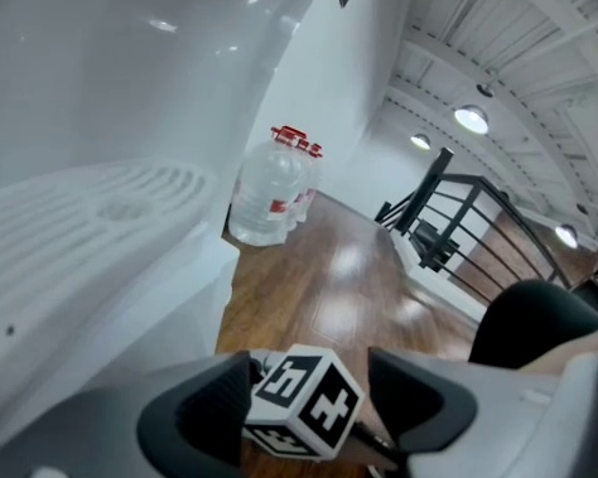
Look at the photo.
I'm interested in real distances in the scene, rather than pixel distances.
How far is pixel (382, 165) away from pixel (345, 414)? 205.8 inches
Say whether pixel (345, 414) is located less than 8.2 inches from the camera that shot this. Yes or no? Yes
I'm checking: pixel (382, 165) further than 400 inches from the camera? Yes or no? No
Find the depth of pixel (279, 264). 31.5 inches
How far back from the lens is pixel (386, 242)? 72.1 inches
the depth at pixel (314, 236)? 47.3 inches
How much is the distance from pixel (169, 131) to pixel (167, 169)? 0.8 inches
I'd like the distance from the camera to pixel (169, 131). 3.3 inches
